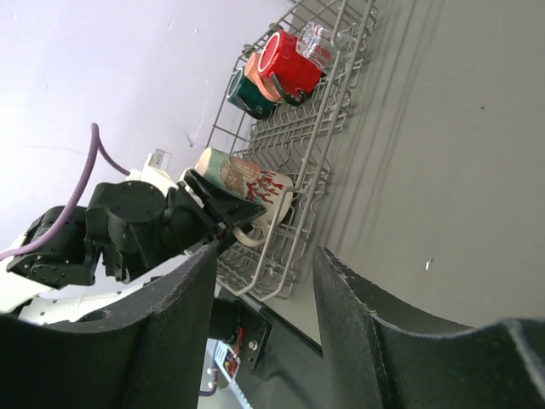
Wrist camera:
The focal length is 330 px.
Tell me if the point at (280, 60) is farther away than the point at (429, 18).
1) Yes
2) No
1) Yes
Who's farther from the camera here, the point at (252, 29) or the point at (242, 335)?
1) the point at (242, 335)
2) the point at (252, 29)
2) the point at (252, 29)
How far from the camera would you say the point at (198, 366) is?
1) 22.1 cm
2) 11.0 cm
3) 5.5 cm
2) 11.0 cm
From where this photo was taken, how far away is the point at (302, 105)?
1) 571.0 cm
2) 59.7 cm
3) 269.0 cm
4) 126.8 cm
2) 59.7 cm
